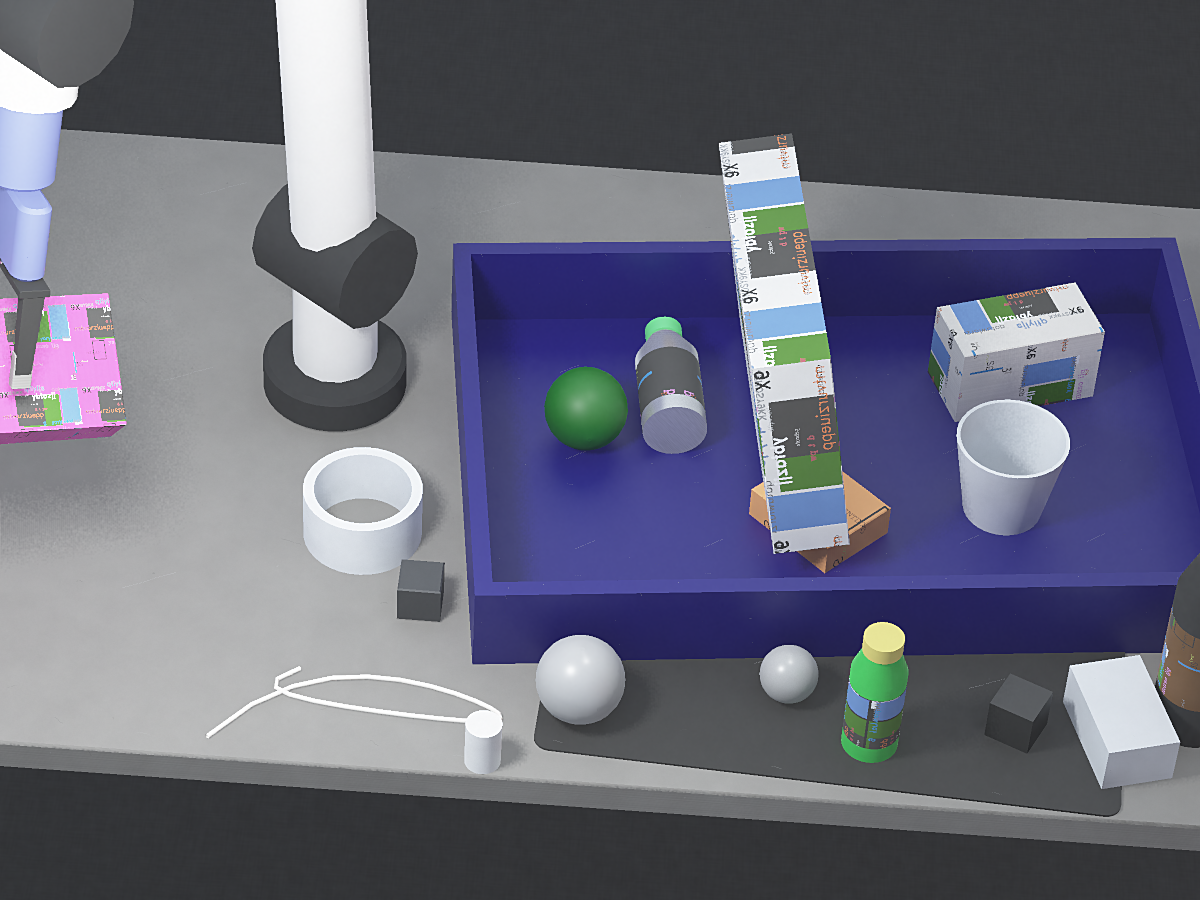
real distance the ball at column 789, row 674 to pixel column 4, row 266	2.2 ft
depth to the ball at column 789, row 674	9.5 ft
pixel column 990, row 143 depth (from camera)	14.6 ft
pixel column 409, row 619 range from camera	9.8 ft
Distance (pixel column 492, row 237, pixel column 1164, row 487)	2.0 ft
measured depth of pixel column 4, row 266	8.9 ft
